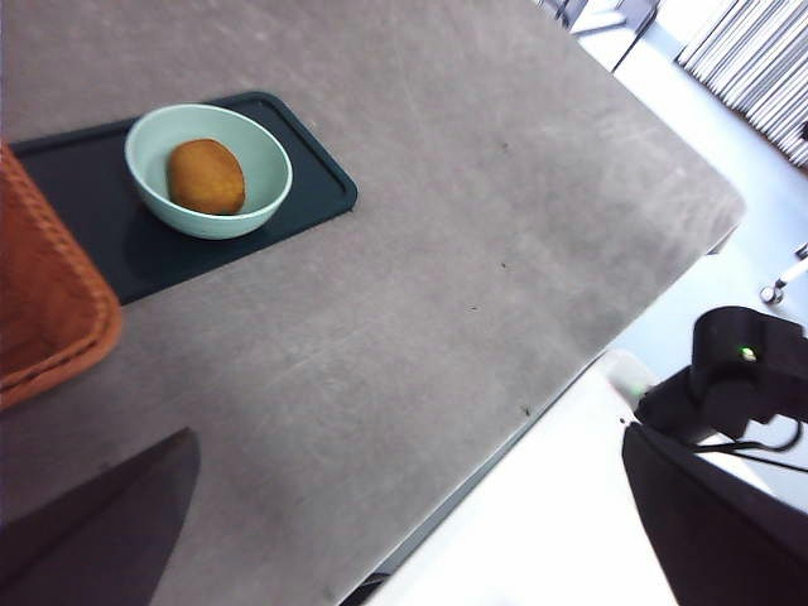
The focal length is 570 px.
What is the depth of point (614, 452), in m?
0.501
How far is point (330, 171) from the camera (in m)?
0.558
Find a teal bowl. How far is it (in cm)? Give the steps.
Pixel: (216, 226)
Edges: (136, 120), (272, 215)
Size in pixels = √((272 - 136)² + (215 - 120)²) = 166 px
Physical size ≈ 12.2 cm
Distance from the camera = focal length × physical size / size in pixels = 570 × 12.2 / 166 = 41.9 cm
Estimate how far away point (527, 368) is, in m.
0.521
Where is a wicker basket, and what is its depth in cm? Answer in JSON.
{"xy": [38, 291], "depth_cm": 36.3}
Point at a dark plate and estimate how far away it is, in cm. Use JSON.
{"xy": [306, 190], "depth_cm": 53.5}
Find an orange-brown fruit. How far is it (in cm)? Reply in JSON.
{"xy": [205, 174], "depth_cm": 44.6}
